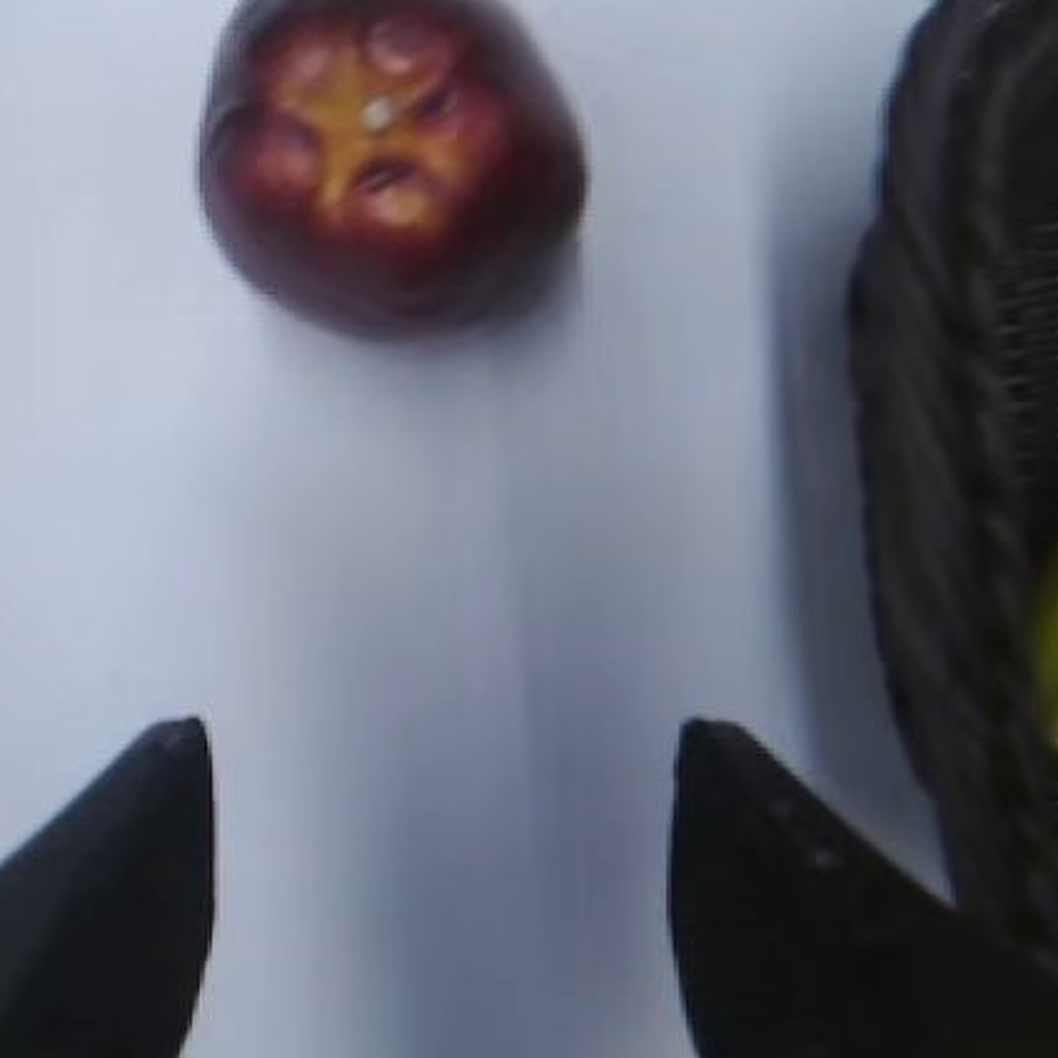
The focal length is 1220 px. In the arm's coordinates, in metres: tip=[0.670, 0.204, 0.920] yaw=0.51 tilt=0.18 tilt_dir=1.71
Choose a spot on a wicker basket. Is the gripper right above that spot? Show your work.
Wicker basket: at (1034, 278)
Where the gripper would land: (391, 502)
Offset right in the picture ~ 0.134 m
Offset up in the picture ~ 0.050 m
Picture right, in the arm's axes = (cos(yaw), sin(yaw)) = (cos(0.51), sin(0.51)) = (0.873, 0.488)
Picture up, in the arm's axes = (-sin(yaw), cos(yaw)) = (-0.488, 0.873)
Move = offset right * picture right + offset up * picture up = 0.134 * (0.873, 0.488) + 0.050 * (-0.488, 0.873) = (0.093, 0.109) m
Target = tip + move = (0.670, 0.204) + (0.093, 0.109) = (0.763, 0.313) m
Distance to move = sqrt(0.093**2 + 0.109**2) = 0.143 m
Lined up (within 0.02 m)? 0.143 >= 0.02, so no
